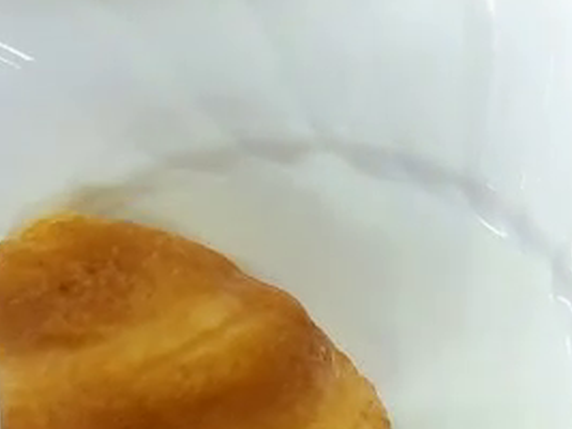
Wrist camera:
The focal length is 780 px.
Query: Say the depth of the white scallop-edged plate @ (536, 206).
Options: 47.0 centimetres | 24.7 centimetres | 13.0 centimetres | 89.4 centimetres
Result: 13.0 centimetres
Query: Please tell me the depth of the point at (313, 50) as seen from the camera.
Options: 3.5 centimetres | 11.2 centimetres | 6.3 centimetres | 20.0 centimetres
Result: 11.2 centimetres
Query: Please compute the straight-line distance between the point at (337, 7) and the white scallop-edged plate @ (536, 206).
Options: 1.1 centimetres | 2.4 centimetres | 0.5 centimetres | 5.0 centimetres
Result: 5.0 centimetres
